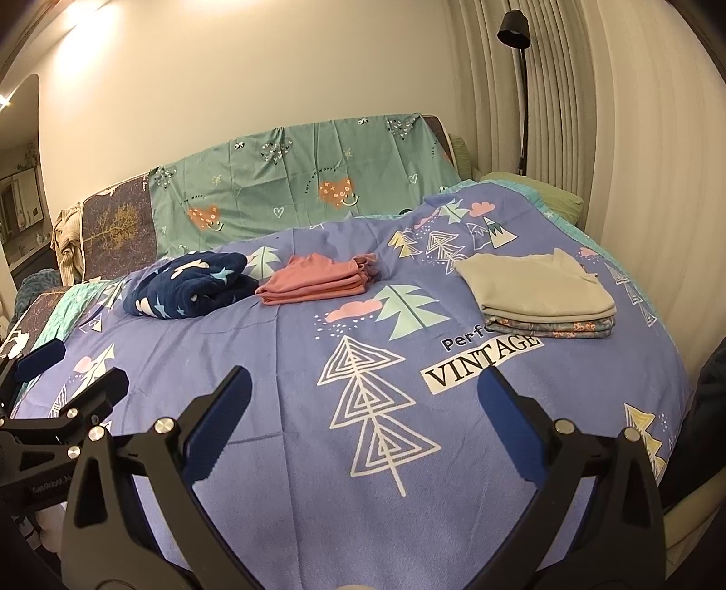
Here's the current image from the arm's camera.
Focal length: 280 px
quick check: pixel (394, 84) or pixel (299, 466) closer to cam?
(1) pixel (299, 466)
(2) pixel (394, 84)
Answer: 1
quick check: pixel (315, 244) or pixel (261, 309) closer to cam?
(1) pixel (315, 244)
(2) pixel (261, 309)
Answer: 2
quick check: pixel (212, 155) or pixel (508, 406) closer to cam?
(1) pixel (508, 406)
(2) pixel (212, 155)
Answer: 1
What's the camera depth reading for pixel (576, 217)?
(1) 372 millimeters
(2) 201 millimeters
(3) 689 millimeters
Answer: 3
